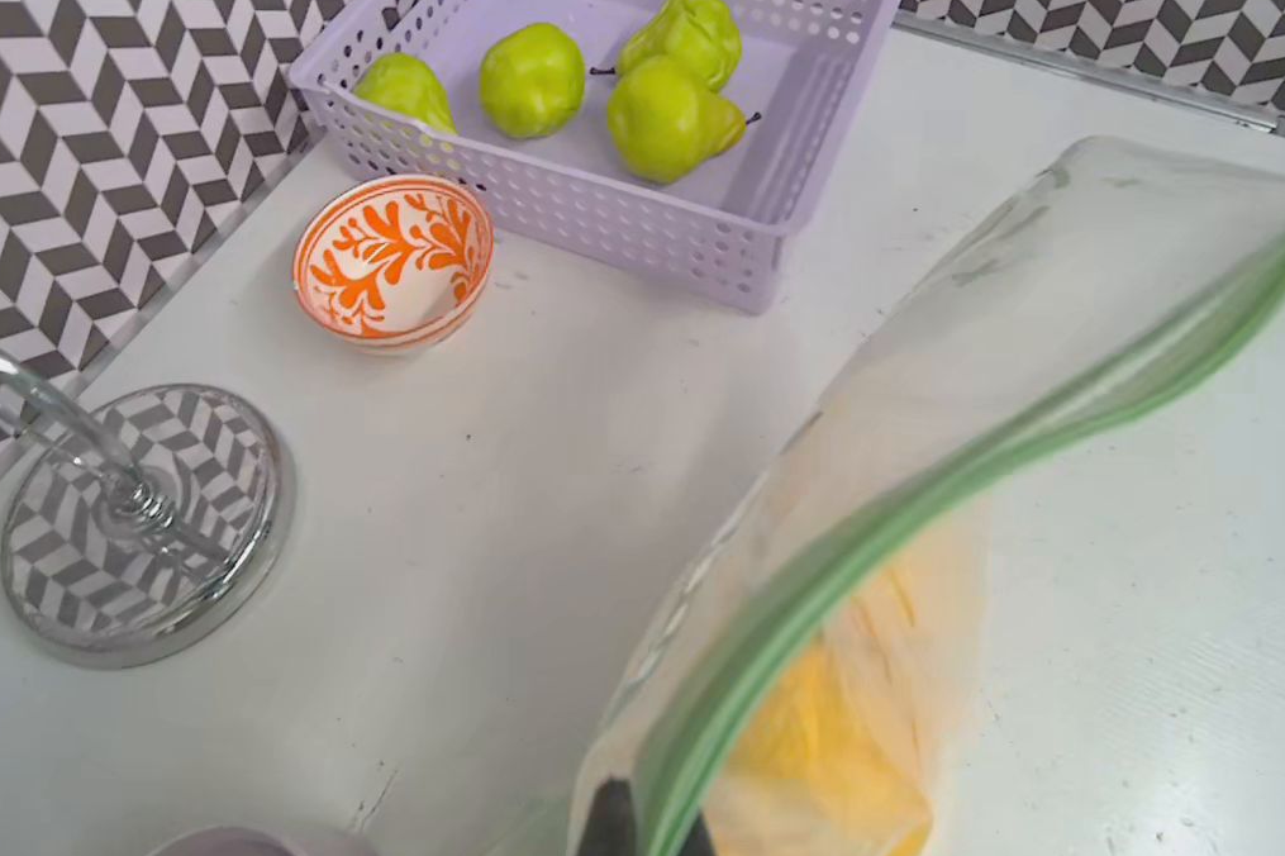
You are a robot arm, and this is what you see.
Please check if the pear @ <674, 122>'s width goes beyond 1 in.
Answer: Yes.
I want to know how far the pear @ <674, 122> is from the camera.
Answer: 20.8 in.
